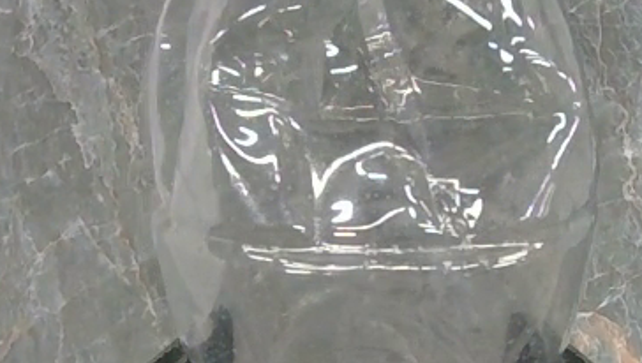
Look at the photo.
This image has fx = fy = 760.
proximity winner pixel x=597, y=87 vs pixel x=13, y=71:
pixel x=597, y=87
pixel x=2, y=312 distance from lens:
0.324 m
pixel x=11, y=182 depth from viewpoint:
0.331 m
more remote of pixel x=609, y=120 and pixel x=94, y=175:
pixel x=94, y=175
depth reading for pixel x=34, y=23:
0.339 m
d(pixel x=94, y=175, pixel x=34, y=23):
0.074 m
